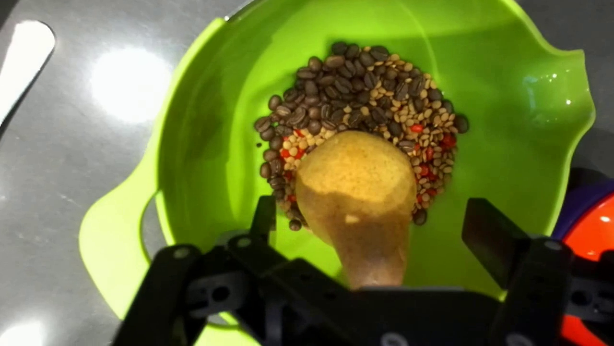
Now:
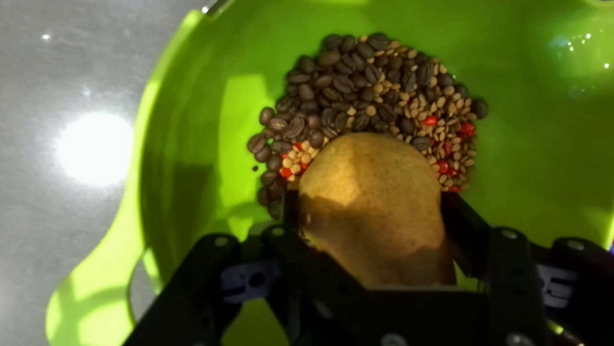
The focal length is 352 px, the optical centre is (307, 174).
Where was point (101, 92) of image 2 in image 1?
[161, 39]
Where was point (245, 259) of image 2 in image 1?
on the gripper
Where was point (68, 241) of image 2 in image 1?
[98, 149]
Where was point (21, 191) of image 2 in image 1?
[76, 96]
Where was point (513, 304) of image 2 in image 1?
on the gripper
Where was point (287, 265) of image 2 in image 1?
on the gripper
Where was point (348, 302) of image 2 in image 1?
on the gripper
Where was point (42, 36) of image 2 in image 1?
out of view
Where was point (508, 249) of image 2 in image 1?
on the gripper
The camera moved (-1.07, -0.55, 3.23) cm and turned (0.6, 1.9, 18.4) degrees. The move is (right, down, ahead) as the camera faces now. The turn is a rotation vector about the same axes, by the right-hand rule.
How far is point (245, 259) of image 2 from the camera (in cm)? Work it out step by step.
Same point in image 1: it moves with the camera, so can't triangulate
Depth: about 11.4 cm
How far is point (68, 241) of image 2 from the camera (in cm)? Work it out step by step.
Same point in image 1: (98, 149)
Lens distortion: small
Without the rotation = (98, 149) rotated by (-0.6, -1.9, -18.4) degrees = (85, 223)
Disparity in y = 223 - 241 = -18 px
Pixels from centre = 223 - 174 = 49 px
Depth = (focal length * move down - pixels from centre * move ahead) / disparity = (352 * (-0.55) - 49 * 3.23) / (-18) = (-193.6 - 158.27) / (-18) = -351.87 / (-18) = 19.5 cm
